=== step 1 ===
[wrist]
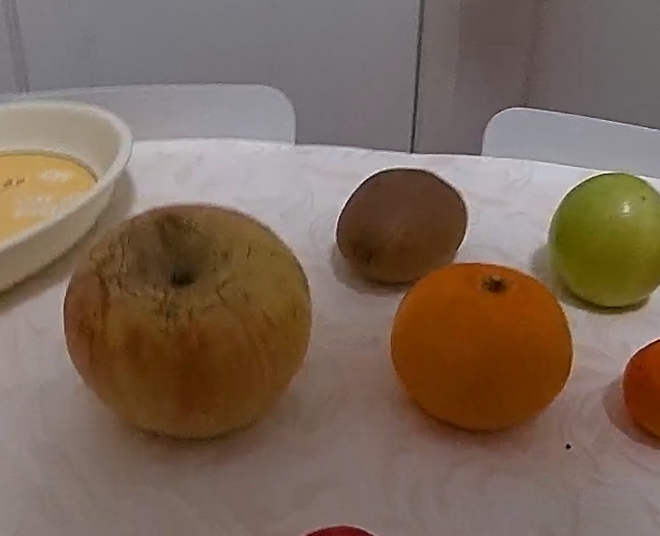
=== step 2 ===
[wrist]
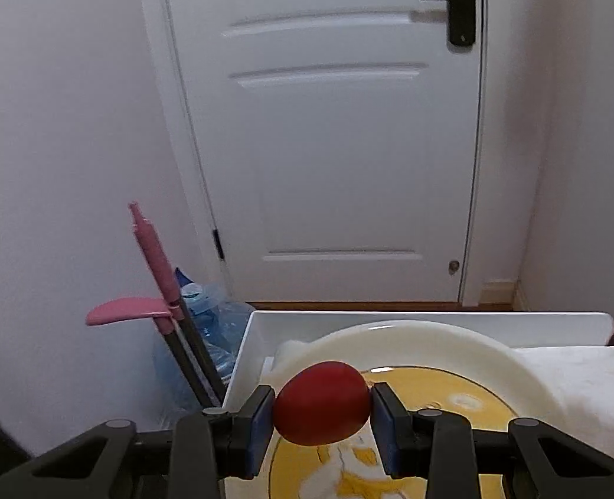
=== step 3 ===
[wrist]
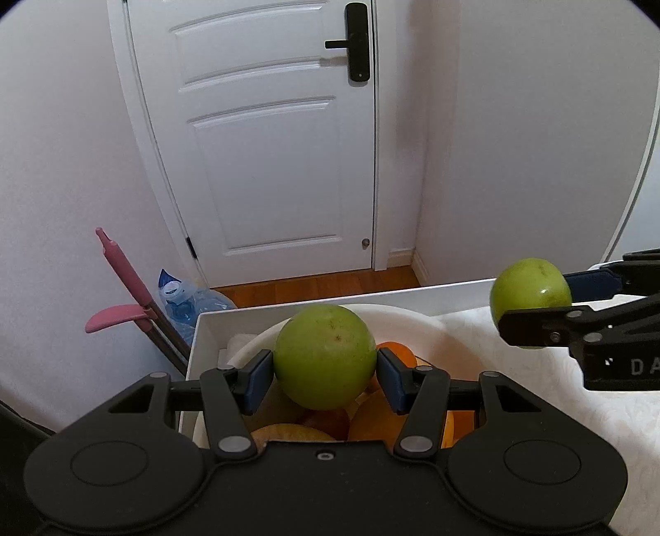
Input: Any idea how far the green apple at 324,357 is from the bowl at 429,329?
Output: 11.3 centimeters
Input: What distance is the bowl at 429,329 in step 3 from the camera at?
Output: 21.1 centimeters
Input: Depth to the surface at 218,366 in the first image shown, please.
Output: 18.2 centimeters
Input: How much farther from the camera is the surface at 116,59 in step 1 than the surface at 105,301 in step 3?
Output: 60.3 centimeters
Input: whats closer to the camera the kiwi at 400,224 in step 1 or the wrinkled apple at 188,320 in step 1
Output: the wrinkled apple
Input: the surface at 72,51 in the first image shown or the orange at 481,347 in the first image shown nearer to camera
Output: the orange at 481,347 in the first image shown
